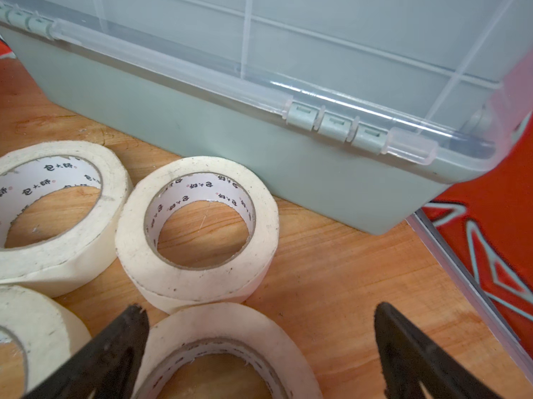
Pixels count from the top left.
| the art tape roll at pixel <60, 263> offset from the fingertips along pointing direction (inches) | 1.9 |
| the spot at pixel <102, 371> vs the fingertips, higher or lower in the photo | lower |
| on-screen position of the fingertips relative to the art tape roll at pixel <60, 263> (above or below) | below |
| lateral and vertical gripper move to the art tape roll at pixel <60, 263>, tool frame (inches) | 4.9 to the left, 0.8 down |
